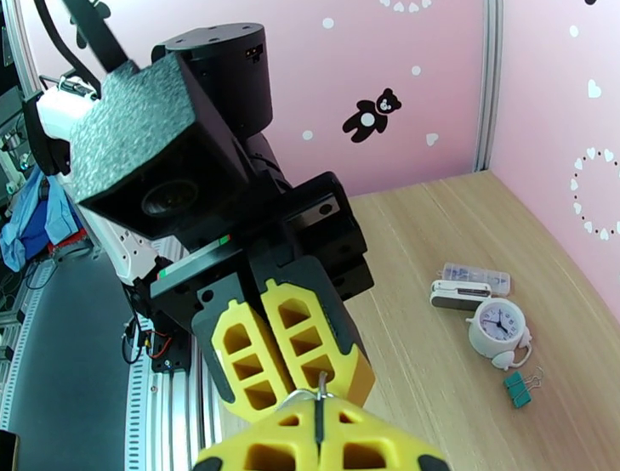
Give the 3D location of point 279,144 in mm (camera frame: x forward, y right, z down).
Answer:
(762, -67, -198)

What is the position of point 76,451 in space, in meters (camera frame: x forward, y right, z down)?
(0.388, -0.381, 0.347)

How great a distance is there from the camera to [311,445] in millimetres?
67

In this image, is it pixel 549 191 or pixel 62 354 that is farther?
pixel 549 191

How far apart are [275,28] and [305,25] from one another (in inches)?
2.32

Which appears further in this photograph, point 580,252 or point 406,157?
point 406,157

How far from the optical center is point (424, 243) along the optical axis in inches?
26.17

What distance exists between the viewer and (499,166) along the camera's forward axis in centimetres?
80.8

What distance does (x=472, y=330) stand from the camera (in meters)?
0.486

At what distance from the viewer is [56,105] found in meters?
0.289

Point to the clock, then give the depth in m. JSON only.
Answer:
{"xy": [498, 326], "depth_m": 0.472}

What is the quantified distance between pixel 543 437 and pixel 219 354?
479 mm

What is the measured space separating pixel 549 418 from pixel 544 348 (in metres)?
0.125

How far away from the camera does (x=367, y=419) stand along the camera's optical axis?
76 millimetres

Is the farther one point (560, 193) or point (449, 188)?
point (449, 188)

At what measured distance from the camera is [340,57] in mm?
667

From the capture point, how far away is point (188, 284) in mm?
147

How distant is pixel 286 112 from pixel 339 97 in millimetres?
119
